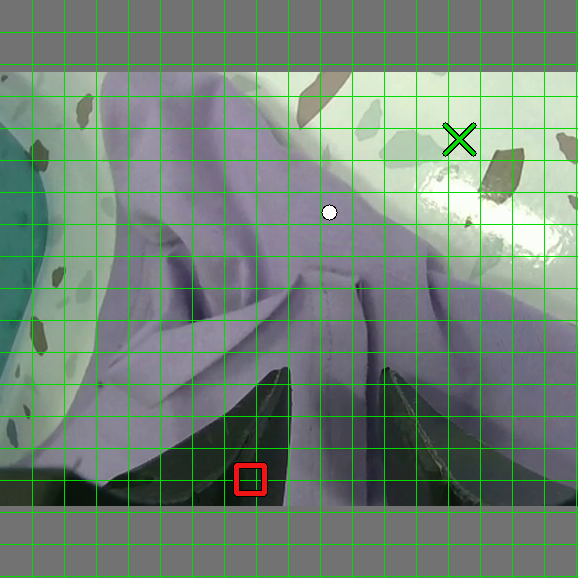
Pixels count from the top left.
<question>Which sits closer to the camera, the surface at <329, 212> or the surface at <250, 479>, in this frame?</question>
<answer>surface at <250, 479></answer>
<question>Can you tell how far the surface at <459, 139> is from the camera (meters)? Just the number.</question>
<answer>0.164</answer>
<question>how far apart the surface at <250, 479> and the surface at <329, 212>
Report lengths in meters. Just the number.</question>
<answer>0.100</answer>
